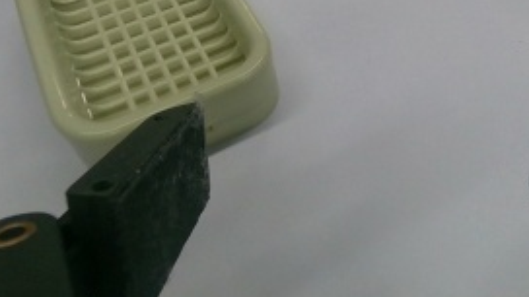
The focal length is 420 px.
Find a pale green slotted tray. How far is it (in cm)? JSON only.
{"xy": [146, 39], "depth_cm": 18.8}
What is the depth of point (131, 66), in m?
0.182
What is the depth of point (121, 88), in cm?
17.3
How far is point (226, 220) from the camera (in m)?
0.159
